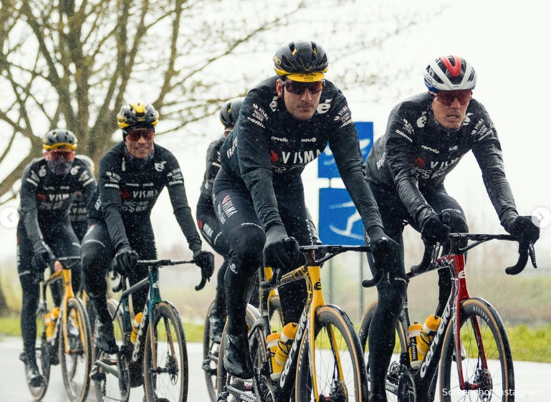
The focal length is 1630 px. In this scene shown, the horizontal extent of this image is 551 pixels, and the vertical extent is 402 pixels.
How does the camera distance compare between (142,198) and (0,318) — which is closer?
(142,198)

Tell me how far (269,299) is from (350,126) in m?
2.66

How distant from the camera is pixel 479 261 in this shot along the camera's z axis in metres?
22.1

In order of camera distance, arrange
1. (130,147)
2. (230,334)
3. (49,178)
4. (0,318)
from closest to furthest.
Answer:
(230,334)
(130,147)
(49,178)
(0,318)

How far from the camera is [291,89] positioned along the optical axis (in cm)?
902

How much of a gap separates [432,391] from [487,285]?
12.1 meters

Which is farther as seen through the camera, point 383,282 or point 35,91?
point 35,91

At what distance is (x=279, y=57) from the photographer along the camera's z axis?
8.99 m

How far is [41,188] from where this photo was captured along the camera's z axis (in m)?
16.5

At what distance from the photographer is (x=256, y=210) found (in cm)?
870

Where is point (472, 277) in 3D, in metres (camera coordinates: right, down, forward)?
(2.70, 1.04, 22.36)

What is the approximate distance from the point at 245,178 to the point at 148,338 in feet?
11.7

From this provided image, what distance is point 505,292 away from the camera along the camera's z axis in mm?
21312

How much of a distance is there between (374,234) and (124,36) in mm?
21085

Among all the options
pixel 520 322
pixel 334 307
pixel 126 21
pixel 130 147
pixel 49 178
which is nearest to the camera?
pixel 334 307

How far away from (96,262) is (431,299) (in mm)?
8811

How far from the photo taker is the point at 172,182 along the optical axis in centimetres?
1332

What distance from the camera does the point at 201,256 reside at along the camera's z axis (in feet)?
39.9

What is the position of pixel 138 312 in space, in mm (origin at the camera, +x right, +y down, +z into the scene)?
(-1135, 922, 13484)

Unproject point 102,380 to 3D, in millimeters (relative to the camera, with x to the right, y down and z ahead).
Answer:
(-1478, 1538, 13961)

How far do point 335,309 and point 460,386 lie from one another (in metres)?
1.28

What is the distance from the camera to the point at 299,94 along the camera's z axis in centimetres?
901

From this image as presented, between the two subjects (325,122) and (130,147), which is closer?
(325,122)
